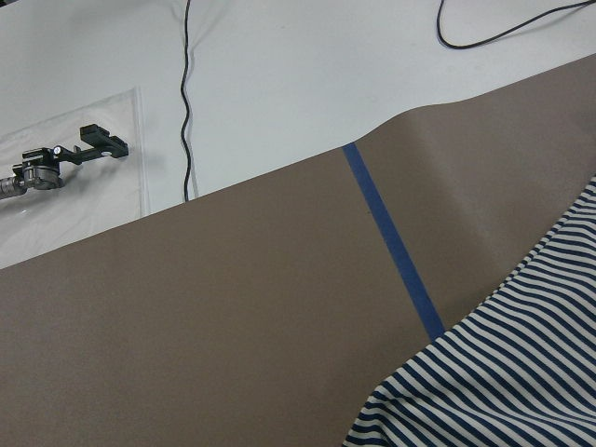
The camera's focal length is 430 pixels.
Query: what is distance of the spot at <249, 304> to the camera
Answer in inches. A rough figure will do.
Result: 11 in
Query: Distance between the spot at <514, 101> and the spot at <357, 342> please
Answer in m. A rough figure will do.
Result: 0.21 m
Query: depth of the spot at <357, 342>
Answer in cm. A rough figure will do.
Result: 25 cm
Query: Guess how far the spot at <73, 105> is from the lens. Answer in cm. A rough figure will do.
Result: 60 cm
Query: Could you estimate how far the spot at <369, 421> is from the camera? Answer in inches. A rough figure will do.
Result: 9 in
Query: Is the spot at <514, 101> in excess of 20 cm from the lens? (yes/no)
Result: yes
